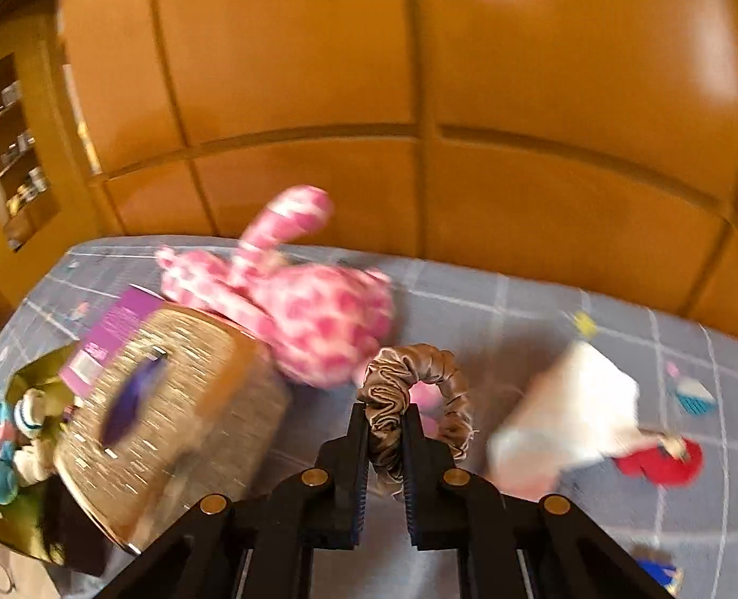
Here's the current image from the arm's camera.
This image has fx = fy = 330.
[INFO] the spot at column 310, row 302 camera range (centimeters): 21.2
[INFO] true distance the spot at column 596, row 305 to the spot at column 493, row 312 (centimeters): 13.3
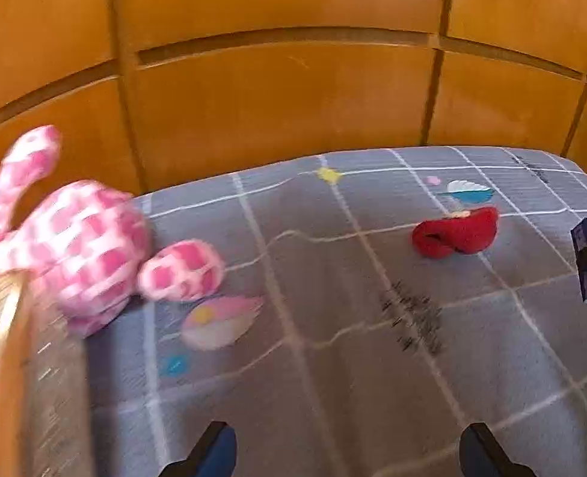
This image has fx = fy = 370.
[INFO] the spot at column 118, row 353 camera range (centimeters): 24.2
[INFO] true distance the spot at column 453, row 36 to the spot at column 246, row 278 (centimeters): 42.9
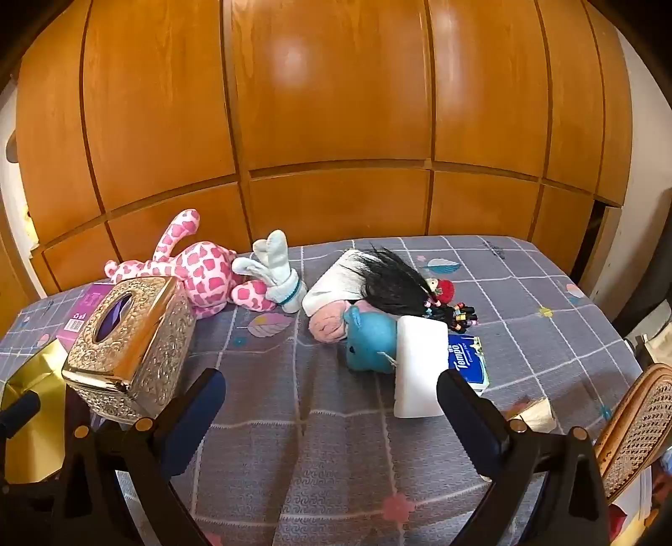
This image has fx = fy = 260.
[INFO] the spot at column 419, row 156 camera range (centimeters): 46.0
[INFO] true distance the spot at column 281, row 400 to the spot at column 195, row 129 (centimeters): 48.8
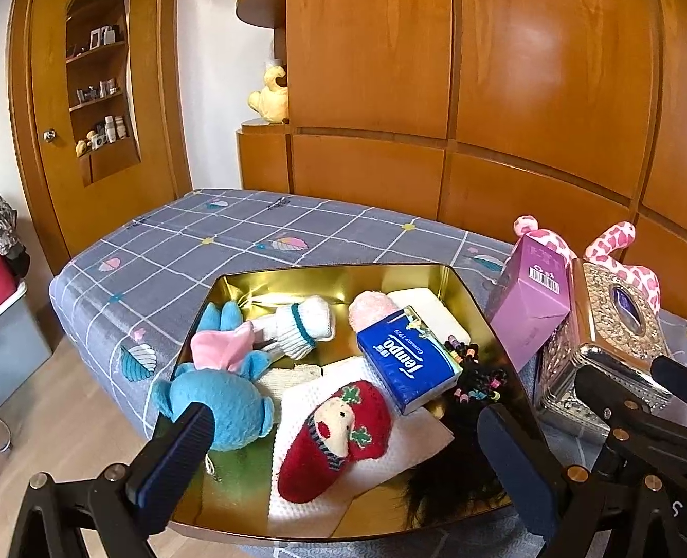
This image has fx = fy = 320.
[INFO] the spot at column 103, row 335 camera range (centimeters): 34.0
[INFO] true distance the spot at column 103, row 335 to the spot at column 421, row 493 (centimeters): 42.9
